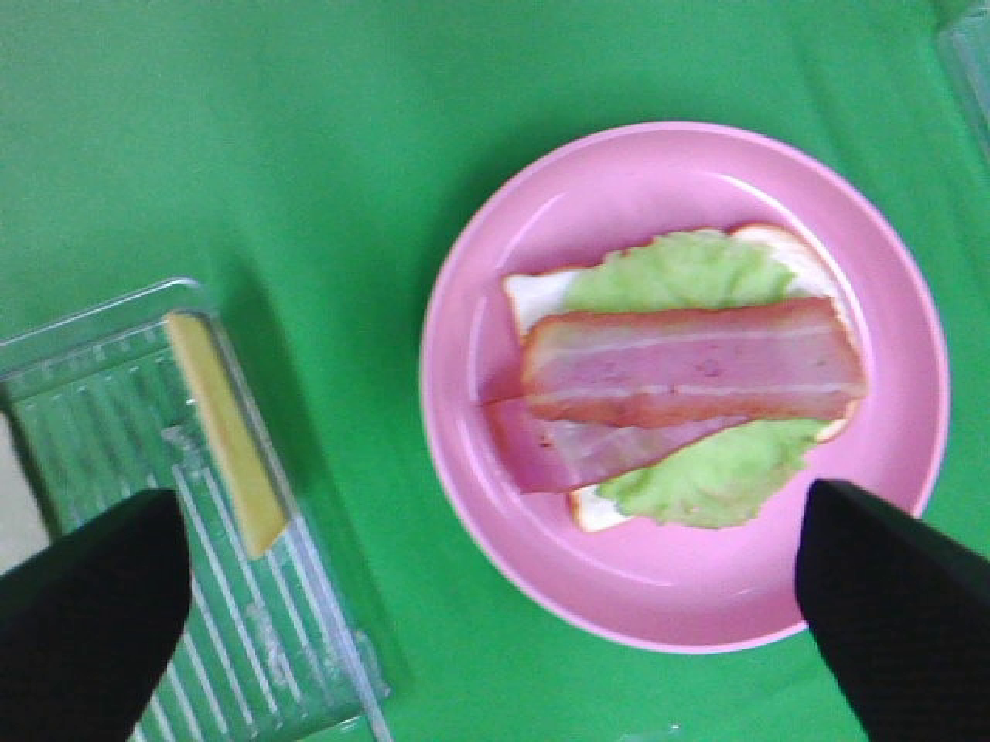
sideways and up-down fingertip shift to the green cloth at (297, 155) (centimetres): 7.8 left; 3.0 up
